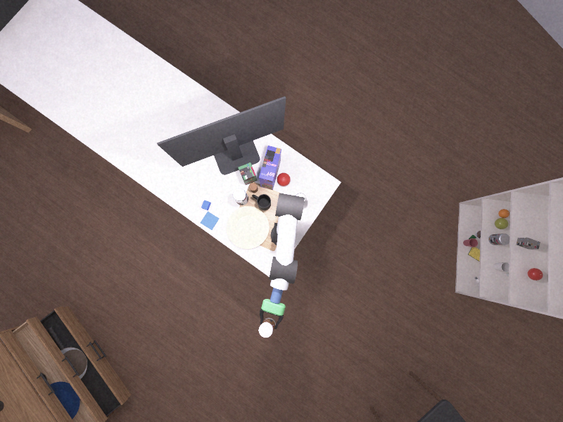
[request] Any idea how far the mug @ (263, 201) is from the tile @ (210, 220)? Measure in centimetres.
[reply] ~29 centimetres
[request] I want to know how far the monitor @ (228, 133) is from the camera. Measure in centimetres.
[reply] ~133 centimetres
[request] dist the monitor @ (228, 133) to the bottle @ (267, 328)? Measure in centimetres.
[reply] ~81 centimetres
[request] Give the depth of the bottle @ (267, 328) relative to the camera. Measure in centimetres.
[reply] ~117 centimetres
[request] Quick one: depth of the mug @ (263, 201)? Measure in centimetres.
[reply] ~160 centimetres
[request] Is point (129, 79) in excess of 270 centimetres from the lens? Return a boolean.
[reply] False
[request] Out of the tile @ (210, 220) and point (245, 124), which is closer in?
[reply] Point (245, 124)
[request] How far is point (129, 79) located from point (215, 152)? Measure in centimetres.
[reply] ~68 centimetres
